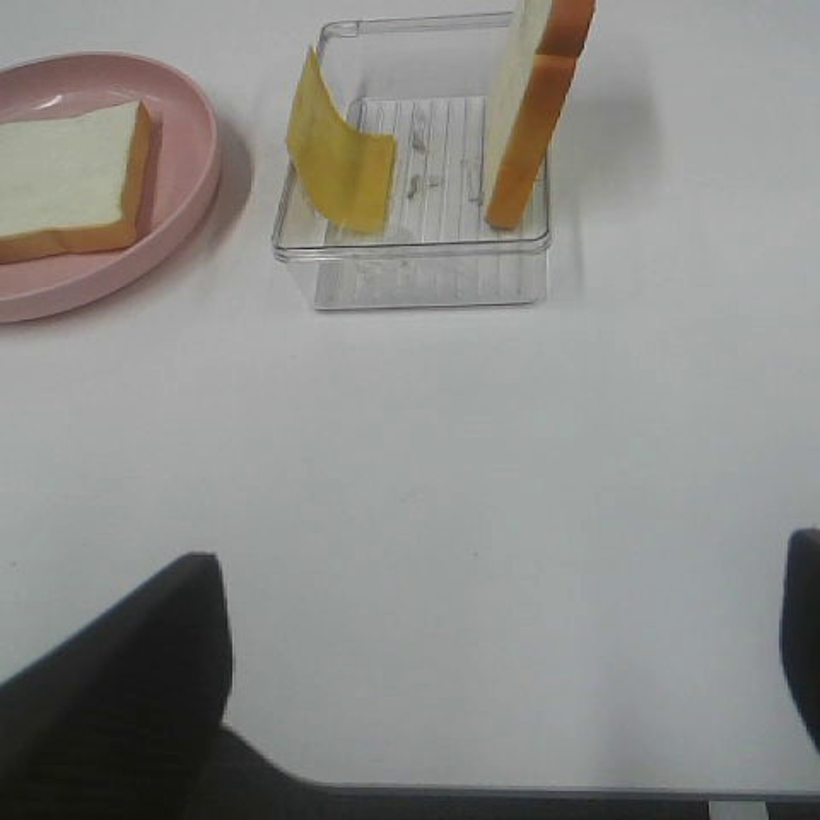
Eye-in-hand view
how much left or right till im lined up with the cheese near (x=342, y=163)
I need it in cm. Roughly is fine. left 8
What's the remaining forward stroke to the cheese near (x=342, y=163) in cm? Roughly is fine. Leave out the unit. 40
